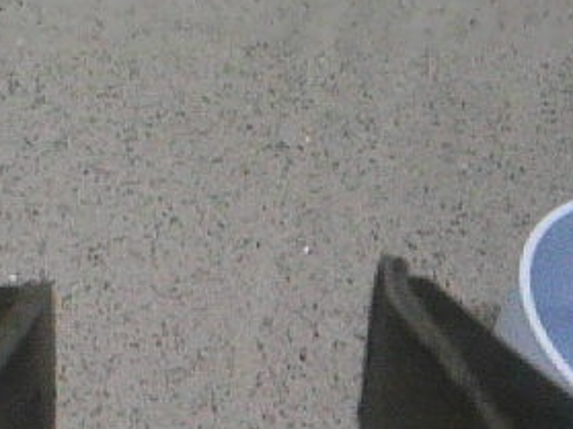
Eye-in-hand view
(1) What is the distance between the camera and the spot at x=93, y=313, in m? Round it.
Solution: About 0.37 metres from the camera.
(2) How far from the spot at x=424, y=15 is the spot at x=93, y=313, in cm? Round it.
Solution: Looks like 23 centimetres.
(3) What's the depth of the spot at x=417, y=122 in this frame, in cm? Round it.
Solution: Looks like 45 centimetres.
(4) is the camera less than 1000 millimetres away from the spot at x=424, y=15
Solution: yep
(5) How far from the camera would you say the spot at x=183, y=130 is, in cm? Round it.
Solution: It's 43 centimetres away.
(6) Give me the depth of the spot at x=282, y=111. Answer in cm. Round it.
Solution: The spot at x=282, y=111 sits about 45 centimetres away.
